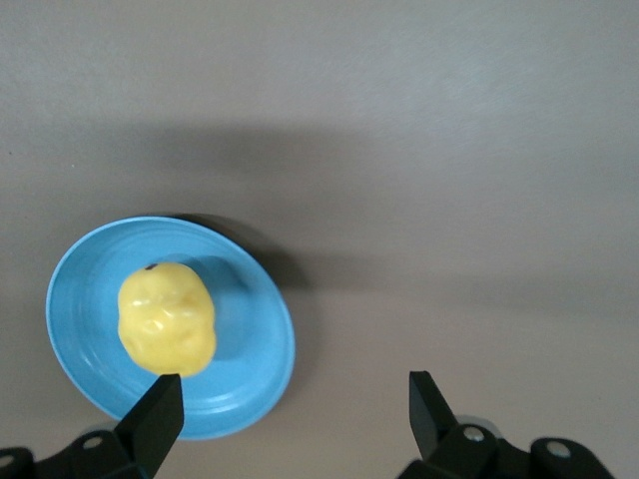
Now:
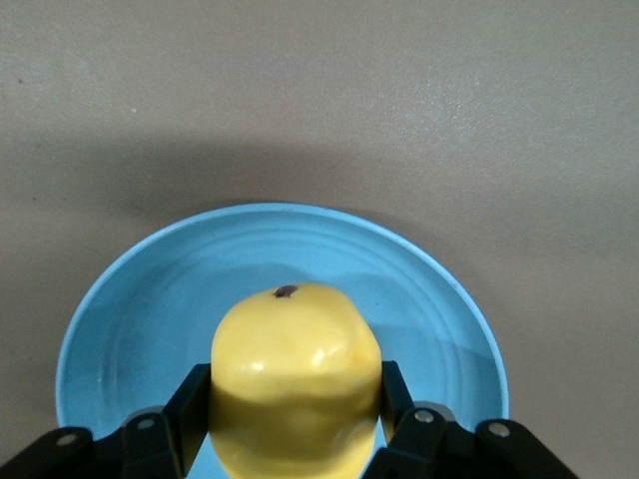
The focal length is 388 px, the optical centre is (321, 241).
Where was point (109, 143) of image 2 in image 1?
[63, 184]
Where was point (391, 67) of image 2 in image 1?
[208, 133]
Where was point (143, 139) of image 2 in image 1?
[81, 181]
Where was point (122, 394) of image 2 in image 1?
[87, 324]
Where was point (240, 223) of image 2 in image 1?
[134, 226]
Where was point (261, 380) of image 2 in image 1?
[140, 307]
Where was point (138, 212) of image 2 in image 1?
[84, 221]
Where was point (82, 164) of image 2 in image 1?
[51, 196]
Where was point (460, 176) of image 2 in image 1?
[257, 191]
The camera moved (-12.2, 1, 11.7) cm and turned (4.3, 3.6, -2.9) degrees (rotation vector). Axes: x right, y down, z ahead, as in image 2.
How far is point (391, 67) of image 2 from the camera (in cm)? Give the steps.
Same point in image 1: (208, 133)
Lens distortion: small
Corrected for the turn = (208, 133) rotated by (-4.3, -3.6, 2.9) degrees = (188, 156)
Parallax in x = 188 − 391 = -203 px
Pixels from centre = 188 − 321 = -133 px
Depth = (focal length × move right − pixels from centre × move ahead) / parallax = (388 × (-12.2) − (-133) × 11.7) / (-203) = (-4733.6 − (-1556.1)) / (-203) = -3177.5 / (-203) = 15.7 cm
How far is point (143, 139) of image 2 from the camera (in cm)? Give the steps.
Same point in image 1: (81, 181)
Lens distortion: small
Corrected for the turn = (81, 181) rotated by (-4.3, -3.6, 2.9) degrees = (51, 196)
Parallax in x = 51 − 143 = -92 px
Pixels from centre = 51 − 321 = -270 px
Depth = (focal length × move right − pixels from centre × move ahead) / parallax = (388 × (-12.2) − (-270) × 11.7) / (-92) = (-4733.6 − (-3159)) / (-92) = -1574.6 / (-92) = 17.1 cm
